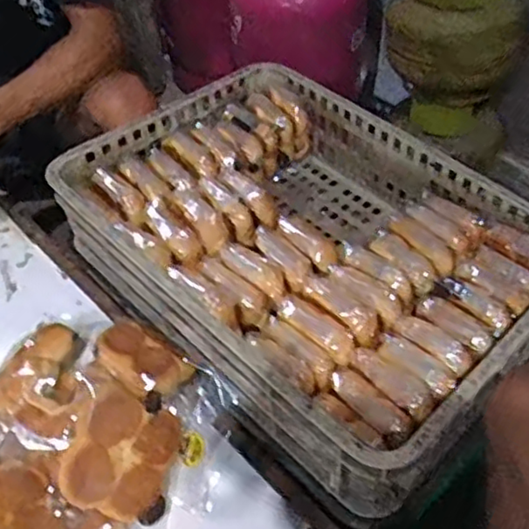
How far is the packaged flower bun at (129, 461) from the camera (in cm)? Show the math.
Endpoints: (135, 396), (78, 509)
Actual size ≈ 13.5 cm
Size in pixels = √((135 - 78)² + (509 - 396)²) = 127 px
Focal length ≈ 630 px
Distance = focal length · actual size / size in pixels = 630 · 13.5 / 127 = 67.0 cm
